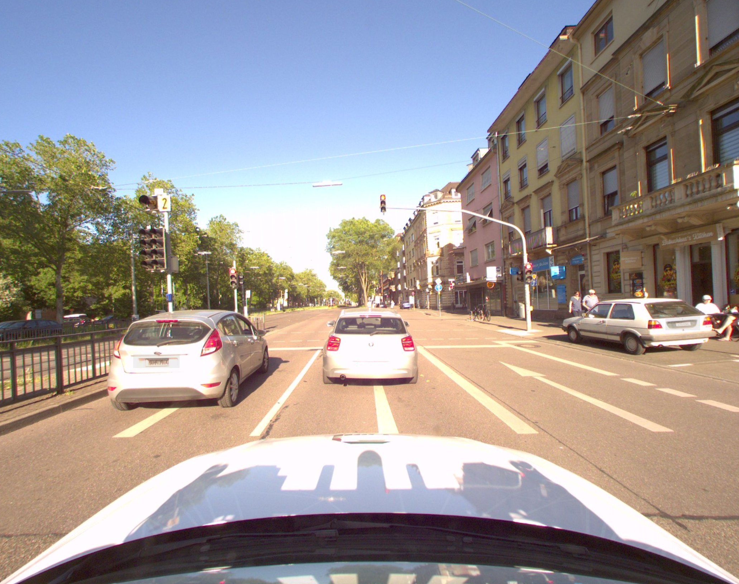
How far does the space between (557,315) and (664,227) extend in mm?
8470

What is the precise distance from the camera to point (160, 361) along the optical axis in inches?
182

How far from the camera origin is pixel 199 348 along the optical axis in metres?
4.63

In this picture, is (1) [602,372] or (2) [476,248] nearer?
(1) [602,372]

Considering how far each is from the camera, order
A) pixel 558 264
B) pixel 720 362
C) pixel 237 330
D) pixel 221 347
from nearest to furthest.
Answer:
1. pixel 221 347
2. pixel 237 330
3. pixel 720 362
4. pixel 558 264

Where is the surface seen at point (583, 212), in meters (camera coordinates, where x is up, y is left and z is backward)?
(3.86, -10.53, -17.67)

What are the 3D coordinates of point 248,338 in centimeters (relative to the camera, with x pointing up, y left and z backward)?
(-85, 220, -618)

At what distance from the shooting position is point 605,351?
10008mm

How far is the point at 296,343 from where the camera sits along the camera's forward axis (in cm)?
1259

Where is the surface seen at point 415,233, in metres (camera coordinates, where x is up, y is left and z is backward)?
(10.48, -8.20, -64.17)

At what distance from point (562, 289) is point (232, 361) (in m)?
19.3

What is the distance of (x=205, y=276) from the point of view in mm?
56394

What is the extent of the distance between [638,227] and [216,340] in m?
15.8

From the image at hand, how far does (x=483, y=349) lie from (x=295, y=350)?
5.93 m

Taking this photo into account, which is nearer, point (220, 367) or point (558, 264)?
point (220, 367)

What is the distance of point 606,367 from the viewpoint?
306 inches

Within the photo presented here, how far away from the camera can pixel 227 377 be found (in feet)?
16.0

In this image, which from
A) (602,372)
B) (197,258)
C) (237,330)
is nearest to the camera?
(237,330)

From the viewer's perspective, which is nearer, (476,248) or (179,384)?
(179,384)

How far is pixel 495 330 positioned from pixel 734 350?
8736 mm

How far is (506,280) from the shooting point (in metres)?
26.7

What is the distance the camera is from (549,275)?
70.0 ft

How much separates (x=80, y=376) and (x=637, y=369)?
11.7 metres
